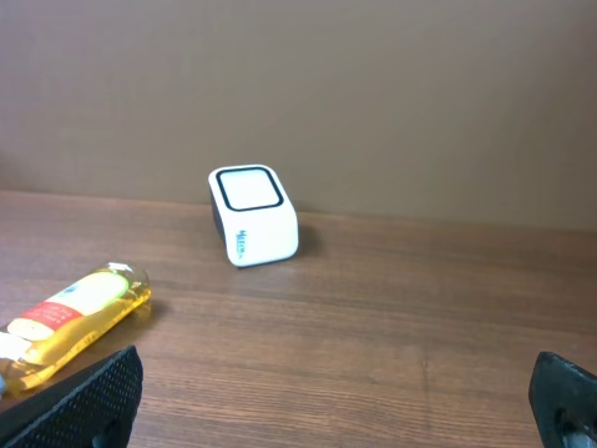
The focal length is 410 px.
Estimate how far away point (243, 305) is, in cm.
41.6
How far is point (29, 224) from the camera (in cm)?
55.4
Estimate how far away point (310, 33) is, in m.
0.52
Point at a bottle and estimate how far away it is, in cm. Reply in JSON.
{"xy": [31, 347], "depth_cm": 29.9}
